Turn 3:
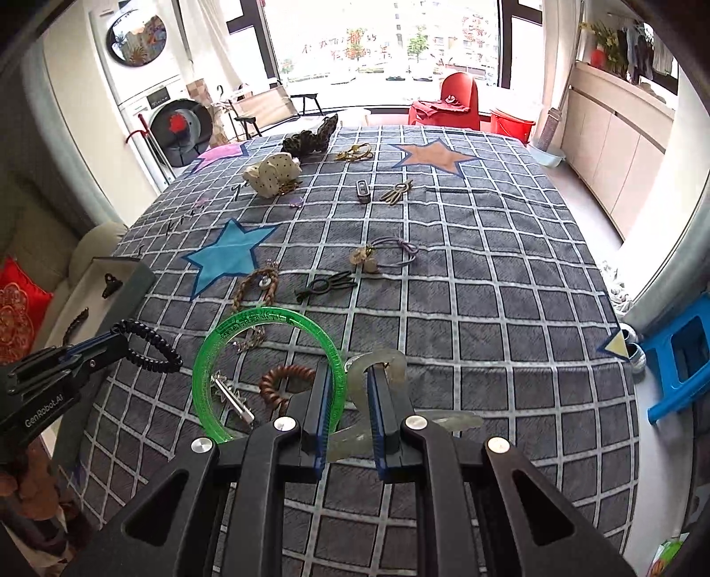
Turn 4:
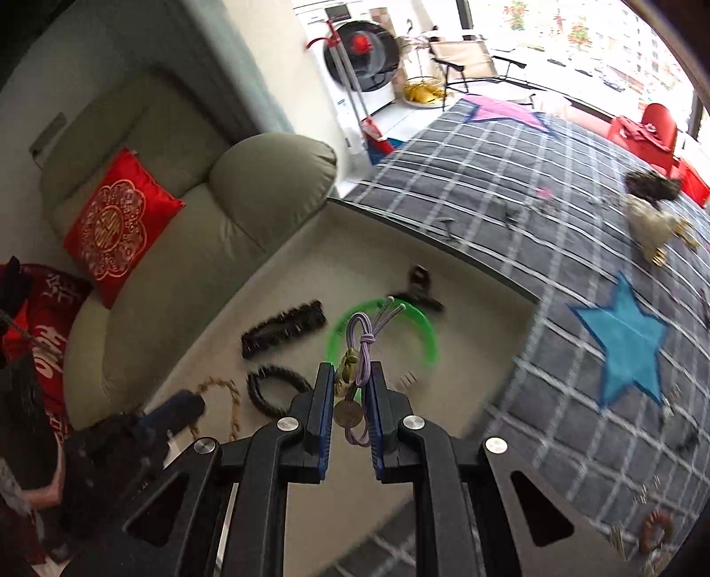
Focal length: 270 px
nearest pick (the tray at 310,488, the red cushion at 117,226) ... tray
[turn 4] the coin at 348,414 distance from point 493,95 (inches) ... 60.1
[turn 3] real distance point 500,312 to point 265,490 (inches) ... 8.6
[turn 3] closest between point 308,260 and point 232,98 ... point 308,260
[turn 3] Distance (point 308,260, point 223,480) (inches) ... 8.9
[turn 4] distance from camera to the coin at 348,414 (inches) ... 4.4
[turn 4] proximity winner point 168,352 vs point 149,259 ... point 168,352
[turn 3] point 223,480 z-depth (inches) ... 2.4
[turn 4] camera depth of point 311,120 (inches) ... 34.7
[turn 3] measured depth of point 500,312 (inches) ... 8.1
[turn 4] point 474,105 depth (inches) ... 13.7
